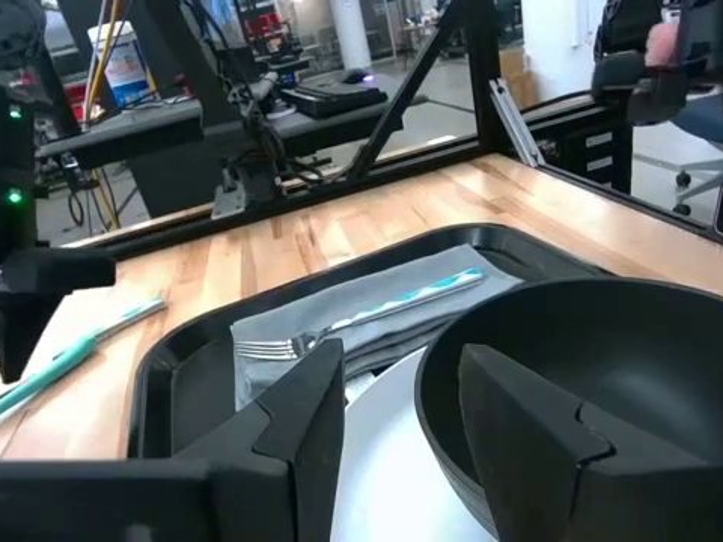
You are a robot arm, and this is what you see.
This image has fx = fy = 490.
Pixel column 283, row 48 or pixel column 416, row 481, farther from camera? Pixel column 283, row 48.
Which of the two, pixel column 538, row 60 or pixel column 567, row 101, is further from the camera? Pixel column 538, row 60.
Estimate the distance between the camera and pixel column 713, row 110. 1.83 metres.
